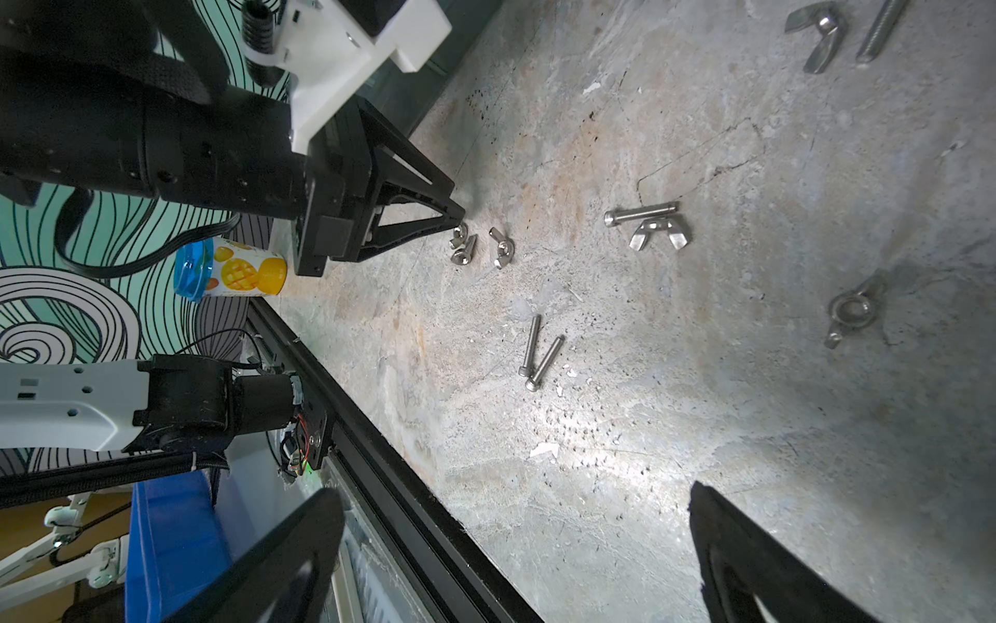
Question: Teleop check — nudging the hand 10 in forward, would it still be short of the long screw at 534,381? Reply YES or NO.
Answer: NO

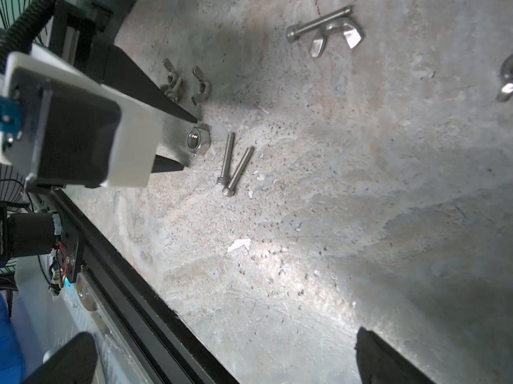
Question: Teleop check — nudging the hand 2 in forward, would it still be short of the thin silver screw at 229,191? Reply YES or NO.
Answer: YES

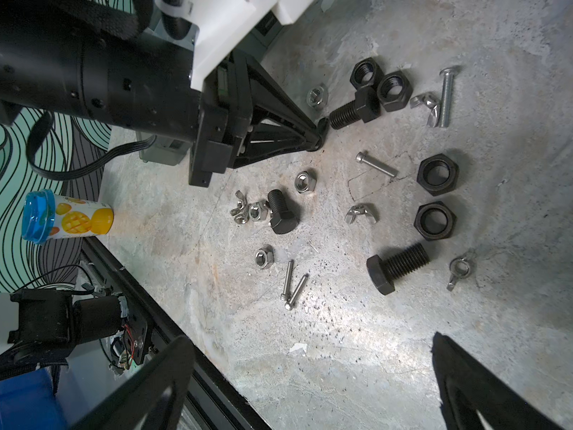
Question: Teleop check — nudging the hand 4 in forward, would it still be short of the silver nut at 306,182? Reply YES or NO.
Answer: YES

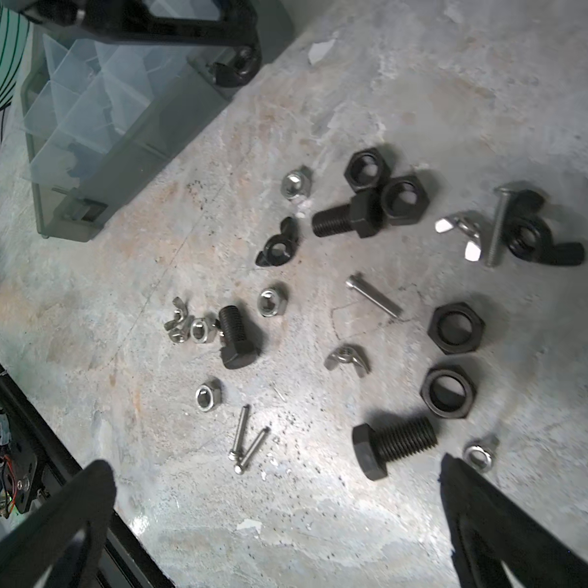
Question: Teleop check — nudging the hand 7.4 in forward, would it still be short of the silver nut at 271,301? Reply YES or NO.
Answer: NO

